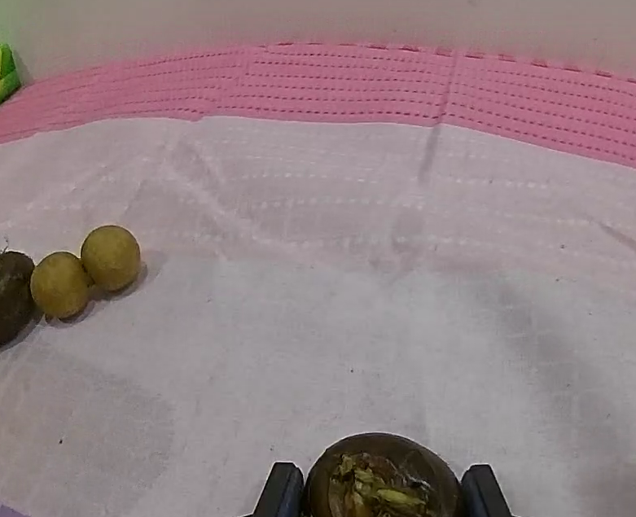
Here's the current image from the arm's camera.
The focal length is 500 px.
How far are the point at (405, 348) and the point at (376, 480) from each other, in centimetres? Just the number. 5.8
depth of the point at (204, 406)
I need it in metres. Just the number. 0.143
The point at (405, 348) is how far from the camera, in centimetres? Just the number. 15.1
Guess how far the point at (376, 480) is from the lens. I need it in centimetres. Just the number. 9.9
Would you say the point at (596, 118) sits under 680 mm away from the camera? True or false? True
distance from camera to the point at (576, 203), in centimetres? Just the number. 20.7
